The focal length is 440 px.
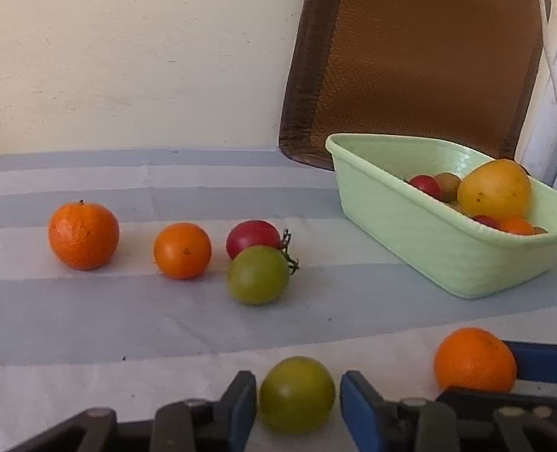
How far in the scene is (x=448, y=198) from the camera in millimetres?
371

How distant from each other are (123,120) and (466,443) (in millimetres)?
430

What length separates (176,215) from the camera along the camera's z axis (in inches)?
11.58

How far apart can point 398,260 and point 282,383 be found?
6.44 inches

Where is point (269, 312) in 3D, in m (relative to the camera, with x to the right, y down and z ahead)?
(-0.004, 0.042, 0.214)

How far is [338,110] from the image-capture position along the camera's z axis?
0.487m

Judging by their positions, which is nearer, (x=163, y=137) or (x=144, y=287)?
(x=144, y=287)

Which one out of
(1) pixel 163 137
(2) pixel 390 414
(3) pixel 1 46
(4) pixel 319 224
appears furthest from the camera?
(1) pixel 163 137

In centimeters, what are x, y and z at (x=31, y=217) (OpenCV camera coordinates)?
(-16.8, -1.0, 26.7)

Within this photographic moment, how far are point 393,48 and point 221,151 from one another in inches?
8.87

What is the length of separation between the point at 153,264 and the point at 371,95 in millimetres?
351

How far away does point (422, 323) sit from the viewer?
0.223m

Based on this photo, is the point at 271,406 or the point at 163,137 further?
the point at 163,137

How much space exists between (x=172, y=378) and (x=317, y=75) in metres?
0.375

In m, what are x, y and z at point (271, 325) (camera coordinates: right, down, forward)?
(-0.004, 0.047, 0.206)

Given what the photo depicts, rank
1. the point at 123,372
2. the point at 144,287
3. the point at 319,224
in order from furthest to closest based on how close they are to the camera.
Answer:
the point at 319,224 → the point at 144,287 → the point at 123,372

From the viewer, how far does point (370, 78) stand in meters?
0.477

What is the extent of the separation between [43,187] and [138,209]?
9.4 cm

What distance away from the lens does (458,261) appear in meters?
0.234

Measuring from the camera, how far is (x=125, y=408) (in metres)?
0.149

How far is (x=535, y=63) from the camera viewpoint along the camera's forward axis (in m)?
0.546

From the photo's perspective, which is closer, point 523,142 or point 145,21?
point 145,21

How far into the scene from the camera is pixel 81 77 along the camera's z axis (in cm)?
39.2
